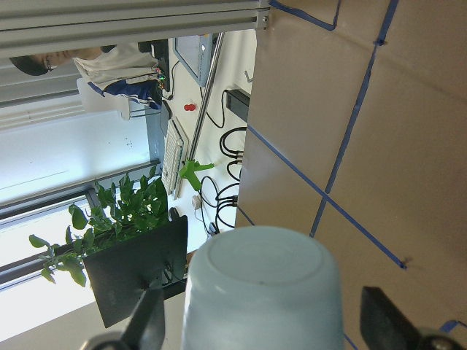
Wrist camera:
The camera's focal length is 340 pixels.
Gripper-view vertical move to the white plastic cup: up
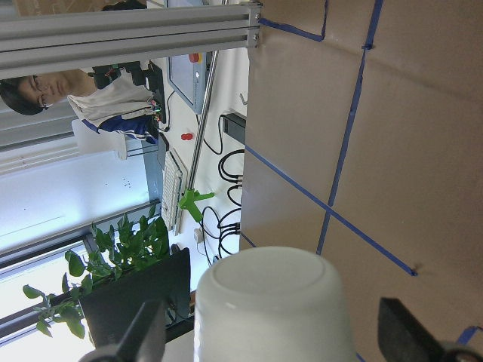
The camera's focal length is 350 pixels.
Gripper-view vertical move to the white plastic cup: up
